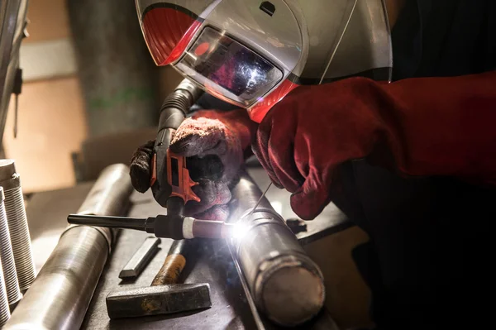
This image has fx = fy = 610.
- depth from camera for the helmet visor at (x=229, y=69)
- 619 mm
- Can you tell how far the hammer at (x=162, y=290) is from the camera?
- 575 mm
- camera to the point at (x=274, y=121) distance pls
- 563 mm
- The point at (x=463, y=5) is how far from the camera?
- 574 mm
- What is the distance between the camera and the point at (x=209, y=252)?
- 675 mm
